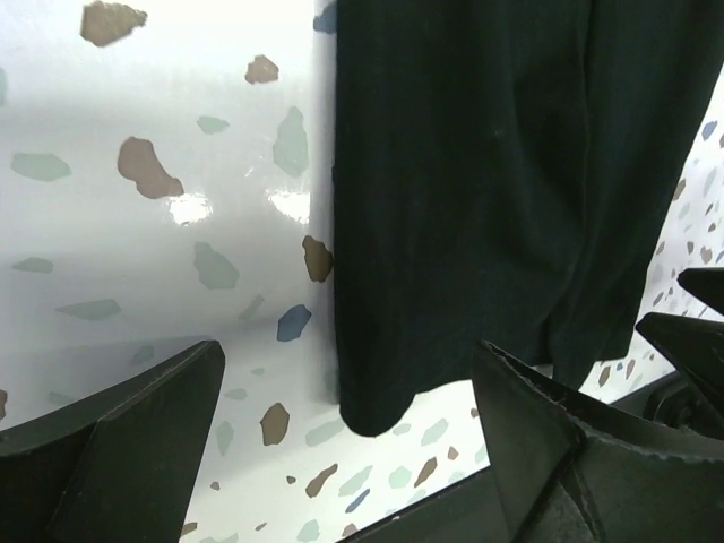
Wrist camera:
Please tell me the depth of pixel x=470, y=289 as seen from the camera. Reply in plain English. The distance from the camera to pixel x=470, y=289 is 20.7 cm.
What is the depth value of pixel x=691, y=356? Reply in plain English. Pixel x=691, y=356 has a depth from the camera of 23.0 cm.
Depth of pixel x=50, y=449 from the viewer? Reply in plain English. By my estimate, pixel x=50, y=449 is 6.7 cm from the camera.
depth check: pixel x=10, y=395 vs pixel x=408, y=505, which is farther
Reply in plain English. Between pixel x=408, y=505 and pixel x=10, y=395, the one that lies farther from the camera is pixel x=408, y=505.
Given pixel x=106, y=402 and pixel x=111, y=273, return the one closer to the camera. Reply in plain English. Depth-wise, of pixel x=106, y=402 and pixel x=111, y=273, the nearer is pixel x=106, y=402.
